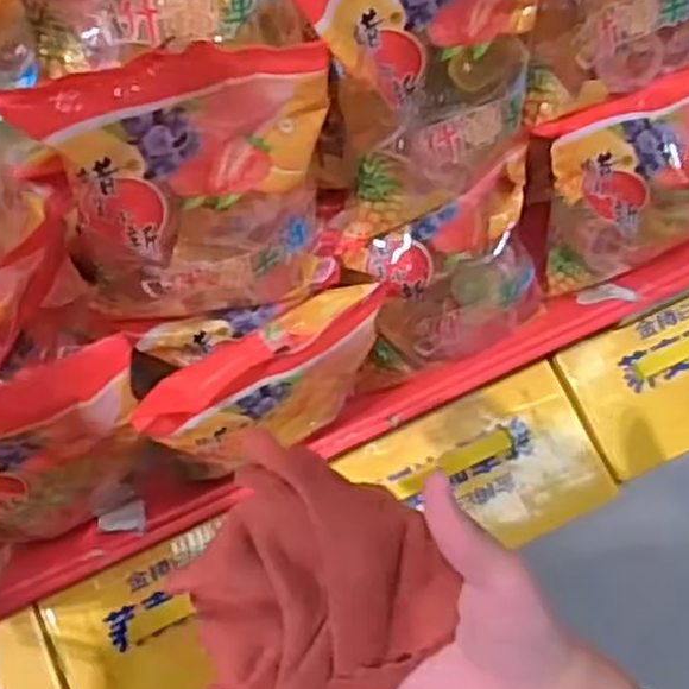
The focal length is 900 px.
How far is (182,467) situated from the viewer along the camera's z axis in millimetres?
634

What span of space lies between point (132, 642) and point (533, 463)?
0.33 m

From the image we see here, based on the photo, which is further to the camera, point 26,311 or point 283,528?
point 26,311

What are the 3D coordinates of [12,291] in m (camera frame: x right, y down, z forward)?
(-0.214, -0.034, 0.575)

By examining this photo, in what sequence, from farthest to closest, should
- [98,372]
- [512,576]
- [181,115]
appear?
[98,372], [181,115], [512,576]

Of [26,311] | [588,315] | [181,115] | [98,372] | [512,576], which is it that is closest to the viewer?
[512,576]

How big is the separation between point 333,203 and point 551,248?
0.597ft

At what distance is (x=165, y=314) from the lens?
1.849 ft

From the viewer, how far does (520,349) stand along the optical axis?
0.69 metres

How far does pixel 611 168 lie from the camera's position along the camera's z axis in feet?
2.00

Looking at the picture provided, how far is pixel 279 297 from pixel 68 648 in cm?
31.3

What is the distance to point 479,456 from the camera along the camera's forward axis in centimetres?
69.0

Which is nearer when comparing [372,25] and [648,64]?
[372,25]

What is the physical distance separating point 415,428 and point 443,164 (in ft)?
0.69

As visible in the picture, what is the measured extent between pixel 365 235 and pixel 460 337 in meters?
0.11

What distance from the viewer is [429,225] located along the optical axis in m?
0.60

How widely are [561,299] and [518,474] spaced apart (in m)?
0.14

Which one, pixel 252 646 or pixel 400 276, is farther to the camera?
pixel 400 276

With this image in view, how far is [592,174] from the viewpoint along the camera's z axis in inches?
24.34

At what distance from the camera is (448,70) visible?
1.891ft

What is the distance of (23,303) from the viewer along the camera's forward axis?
22.50 inches

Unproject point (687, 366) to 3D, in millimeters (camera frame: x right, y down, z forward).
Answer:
(265, 18, 706)

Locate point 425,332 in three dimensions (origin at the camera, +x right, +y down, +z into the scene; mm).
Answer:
(57, -8, 640)
